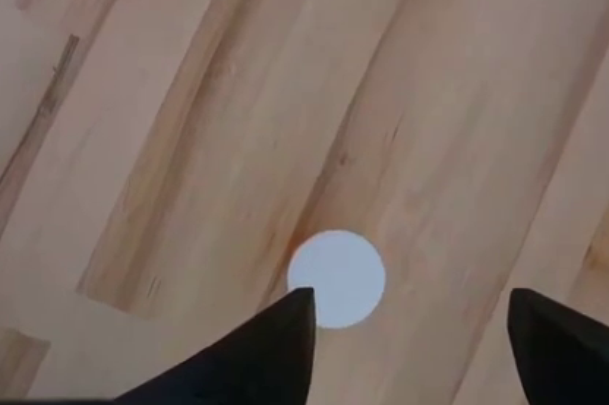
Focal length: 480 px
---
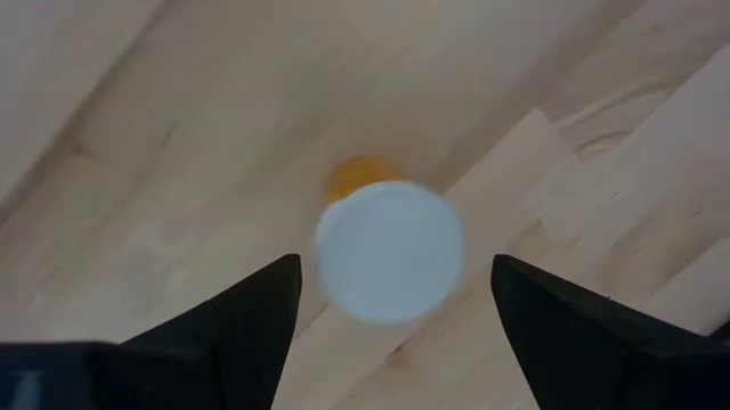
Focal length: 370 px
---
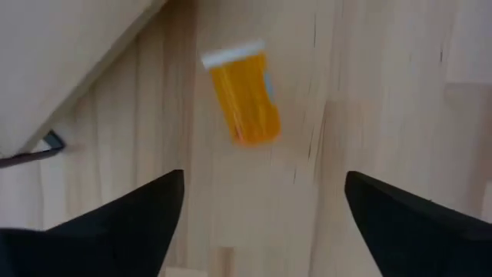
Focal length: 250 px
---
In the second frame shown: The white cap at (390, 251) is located 0.7 centimetres from the end effector's fingertips.
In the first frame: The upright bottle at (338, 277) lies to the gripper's left.
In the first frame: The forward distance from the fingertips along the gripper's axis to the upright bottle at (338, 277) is 9.8 centimetres.
